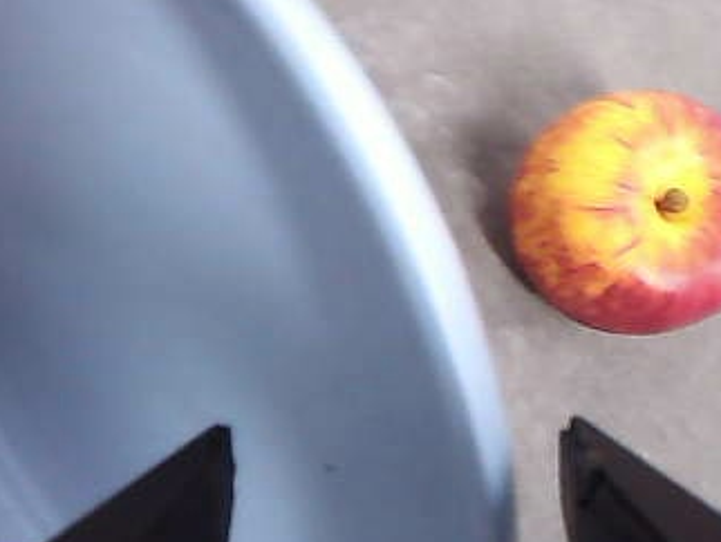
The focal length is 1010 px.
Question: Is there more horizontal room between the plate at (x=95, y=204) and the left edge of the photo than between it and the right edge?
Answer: no

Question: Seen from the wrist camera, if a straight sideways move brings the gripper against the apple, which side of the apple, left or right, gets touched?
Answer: left

